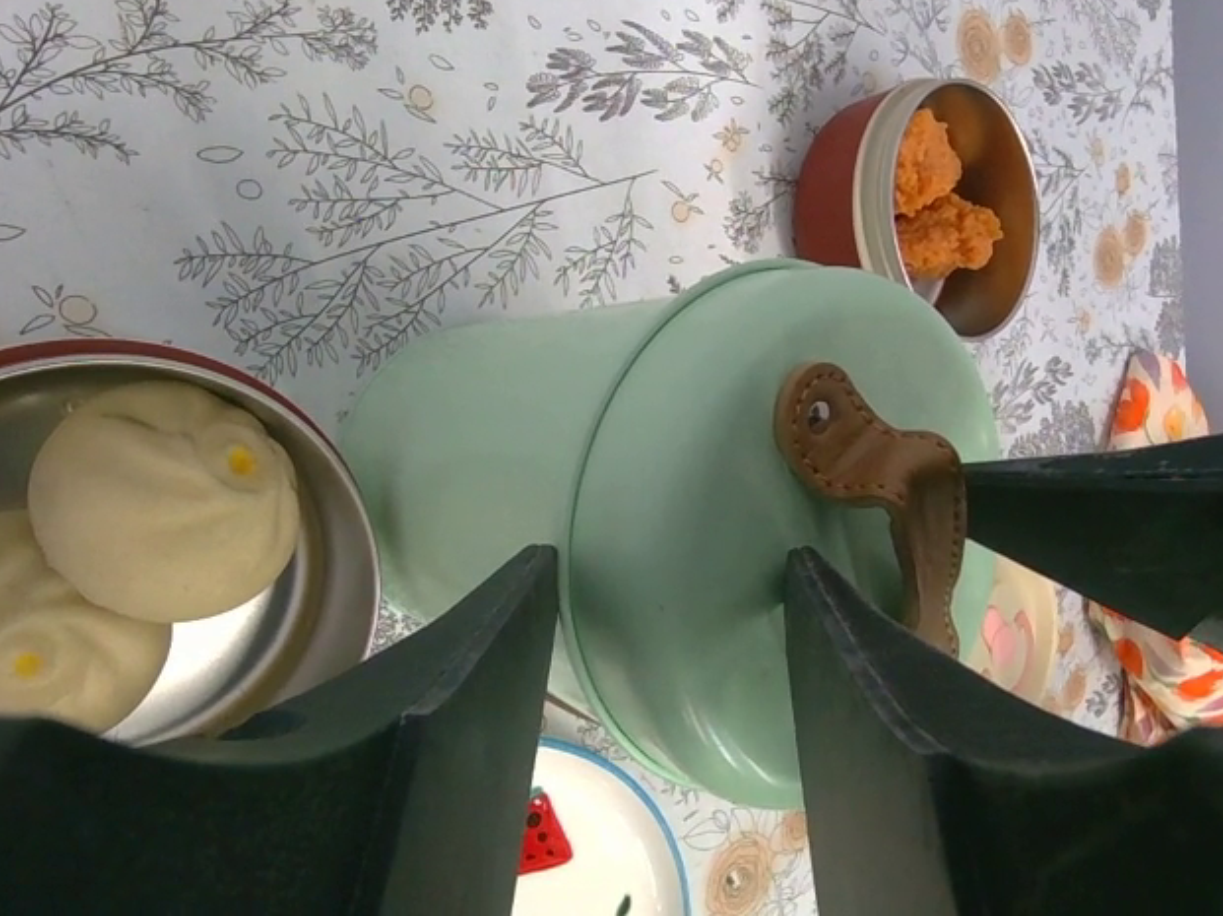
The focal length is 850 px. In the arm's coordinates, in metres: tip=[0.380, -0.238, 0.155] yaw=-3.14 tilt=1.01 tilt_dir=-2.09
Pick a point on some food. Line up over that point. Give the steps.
Food: pixel (164, 503)
Spot straight below the gripper: (669, 559)
Offset right in the image ≈ -0.065 m
Offset up in the image ≈ 0.006 m
Image right, in the arm's axes = (cos(yaw), sin(yaw)) = (cos(-3.14), sin(-3.14)) = (-1.000, -0.002)
Image up, in the arm's axes = (-sin(yaw), cos(yaw)) = (0.002, -1.000)
Move = offset right · image right + offset up · image up = -0.065 · (-1.000, -0.002) + 0.006 · (0.002, -1.000) = (0.065, -0.006) m
Target = tip + move = (0.380, -0.238) + (0.065, -0.006) = (0.445, -0.244) m
Distance to move = √(0.065² + (-0.006)²) = 0.065 m
Lined up before moving (within 0.02 m)? 0.065 ≥ 0.02, so no
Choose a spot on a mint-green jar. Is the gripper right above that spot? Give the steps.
Mint-green jar: pixel (564, 432)
Spot straight below the gripper: (669, 559)
Offset right in the image ≈ -0.012 m
Offset up in the image ≈ 0.022 m
Image right, in the arm's axes = (cos(yaw), sin(yaw)) = (cos(-3.14), sin(-3.14)) = (-1.000, -0.002)
Image up, in the arm's axes = (-sin(yaw), cos(yaw)) = (0.002, -1.000)
Move = offset right · image right + offset up · image up = -0.012 · (-1.000, -0.002) + 0.022 · (0.002, -1.000) = (0.012, -0.022) m
Target = tip + move = (0.380, -0.238) + (0.012, -0.022) = (0.392, -0.260) m
Distance to move = √(0.012² + (-0.022)²) = 0.025 m
Lined up (within 0.02 m)? 0.025 ≥ 0.02, so no
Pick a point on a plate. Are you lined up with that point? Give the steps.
Plate: pixel (623, 867)
Spot straight below the gripper: (669, 559)
Offset right in the image ≈ 0.090 m (as if seen from straight overhead; perspective puts the point's pixel left of the landing spot)
Offset up in the image ≈ -0.148 m
Image right, in the arm's axes = (cos(yaw), sin(yaw)) = (cos(-3.14), sin(-3.14)) = (-1.000, -0.002)
Image up, in the arm's axes = (-sin(yaw), cos(yaw)) = (0.002, -1.000)
Move = offset right · image right + offset up · image up = 0.090 · (-1.000, -0.002) + (-0.148) · (0.002, -1.000) = (-0.090, 0.148) m
Target = tip + move = (0.380, -0.238) + (-0.090, 0.148) = (0.290, -0.090) m
Distance to move = √((-0.090)² + 0.148²) = 0.173 m
Lined up (within 0.02 m)? 0.173 ≥ 0.02, so no
